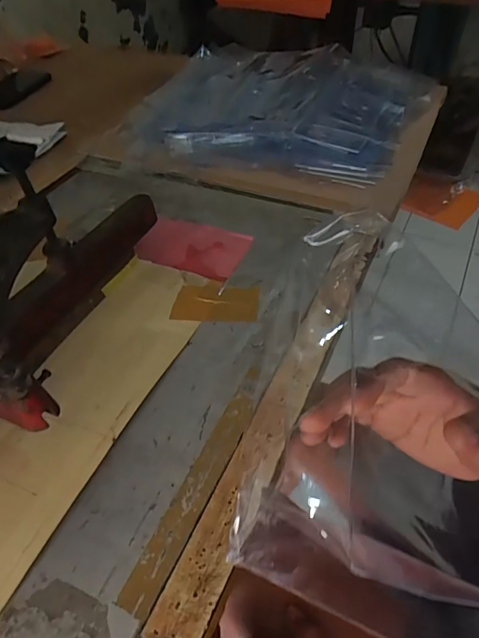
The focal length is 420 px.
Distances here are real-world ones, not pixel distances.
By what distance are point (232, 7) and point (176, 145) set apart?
2092 millimetres

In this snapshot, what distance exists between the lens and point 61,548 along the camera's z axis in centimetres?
27.6

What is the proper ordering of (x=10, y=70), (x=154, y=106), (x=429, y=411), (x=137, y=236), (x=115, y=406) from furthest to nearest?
1. (x=10, y=70)
2. (x=154, y=106)
3. (x=137, y=236)
4. (x=115, y=406)
5. (x=429, y=411)

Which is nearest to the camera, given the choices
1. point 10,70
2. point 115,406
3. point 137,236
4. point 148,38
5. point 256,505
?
point 256,505

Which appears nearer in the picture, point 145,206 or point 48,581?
point 48,581

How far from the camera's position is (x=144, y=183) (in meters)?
0.595

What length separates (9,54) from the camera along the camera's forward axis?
0.973 meters

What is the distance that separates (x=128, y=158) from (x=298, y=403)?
46.1 cm

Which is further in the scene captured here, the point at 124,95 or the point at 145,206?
the point at 124,95

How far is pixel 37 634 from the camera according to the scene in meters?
0.245

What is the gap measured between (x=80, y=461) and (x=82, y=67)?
0.905 meters

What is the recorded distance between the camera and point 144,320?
0.413 metres

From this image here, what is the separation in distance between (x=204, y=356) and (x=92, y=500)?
145 millimetres

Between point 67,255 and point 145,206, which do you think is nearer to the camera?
point 67,255

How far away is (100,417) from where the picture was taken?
33.7 cm

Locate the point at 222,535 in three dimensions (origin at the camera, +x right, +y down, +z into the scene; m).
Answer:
(-0.012, 0.147, 0.280)

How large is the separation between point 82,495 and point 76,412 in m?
0.069

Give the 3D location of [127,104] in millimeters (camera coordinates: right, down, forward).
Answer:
(-236, -451, 922)

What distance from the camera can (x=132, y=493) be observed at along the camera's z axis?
0.977 feet

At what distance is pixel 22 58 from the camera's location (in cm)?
97.4

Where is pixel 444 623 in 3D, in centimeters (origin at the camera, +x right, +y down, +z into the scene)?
(14.8, 22.0, 29.1)

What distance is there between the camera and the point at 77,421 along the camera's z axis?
337 mm

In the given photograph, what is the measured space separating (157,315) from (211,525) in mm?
203
